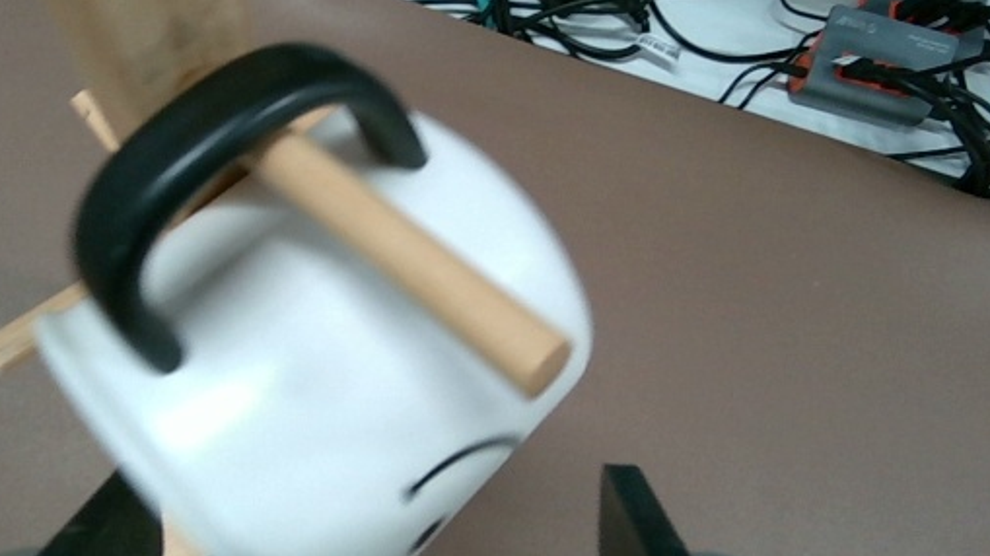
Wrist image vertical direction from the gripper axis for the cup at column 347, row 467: up
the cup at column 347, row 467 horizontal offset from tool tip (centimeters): 0.3 to the left
